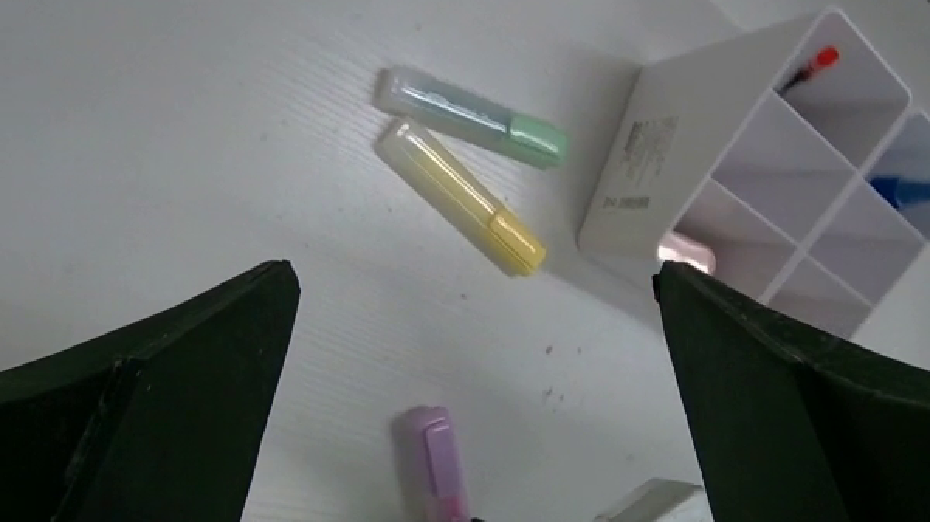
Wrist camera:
(1) how far in front of the tool tip is the yellow highlighter seen at (414, 154), along the approach
Options: 143 mm | 219 mm
Solution: 143 mm
(2) The gripper must shift which way to line up with the pink highlighter seen at (445, 502), left or right?
Options: left | right
Solution: left
(3) how far is the green highlighter seen at (439, 106) in front of gripper along the direction its pointing
Options: 258 mm | 404 mm | 105 mm | 165 mm
Solution: 165 mm
(4) How far should you strafe to line up with the yellow highlighter seen at (414, 154)?
Options: right by 39 mm | left by 39 mm
Solution: left by 39 mm
(5) Relative to where the hand is now, is the green highlighter seen at (439, 106) left or right?
Options: right | left
Solution: left
(6) Depth estimate for the pink highlighter seen at (445, 502), please.
Options: 218 mm | 487 mm | 326 mm
Solution: 326 mm
